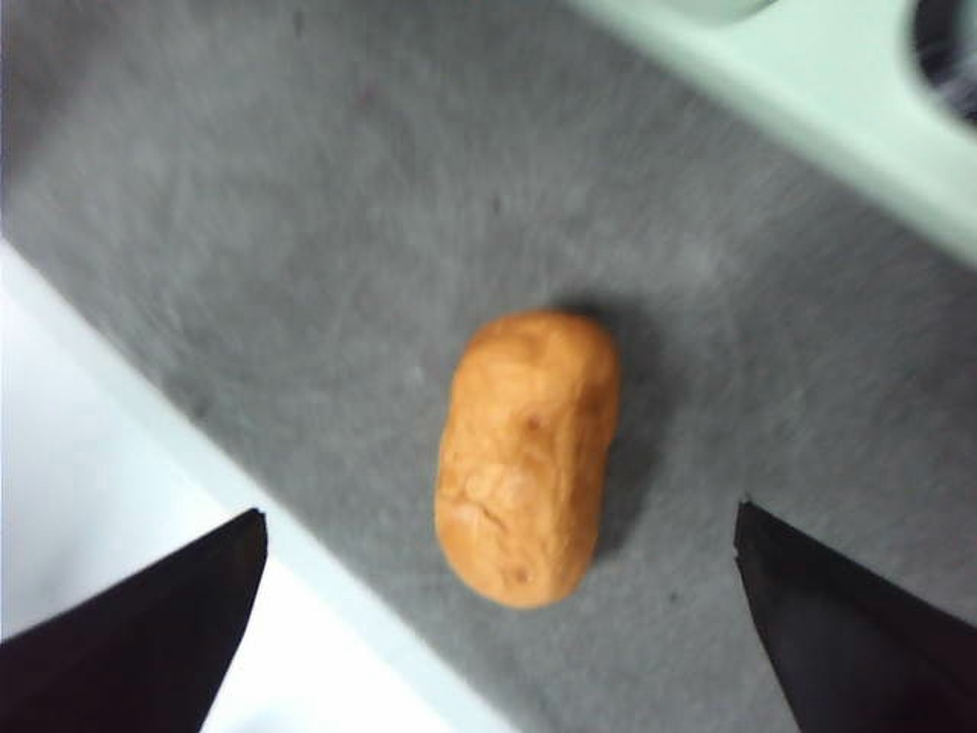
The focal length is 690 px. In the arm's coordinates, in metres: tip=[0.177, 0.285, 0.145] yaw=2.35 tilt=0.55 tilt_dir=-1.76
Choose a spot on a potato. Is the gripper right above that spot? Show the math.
Potato: pixel (530, 423)
Spot straight below the gripper: (593, 486)
Error right in the image ≈ -0.015 m
Error up in the image ≈ 0.018 m
Image right, in the arm's axes = (cos(yaw), sin(yaw)) = (cos(2.35), sin(2.35)) = (-0.703, 0.711)
Image up, in the arm's axes = (-sin(yaw), cos(yaw)) = (-0.711, -0.703)
Move = error right × image right + error up × image up = -0.015 × (-0.703, 0.711) + 0.018 × (-0.711, -0.703) = (-0.002, -0.023) m
Goal = tip + move = (0.177, 0.285) + (-0.002, -0.023) = (0.175, 0.262) m
Length of the move = √((-0.002)² + (-0.023)²) = 0.023 m
Lined up (within 0.02 m)? 0.023 ≥ 0.02, so no
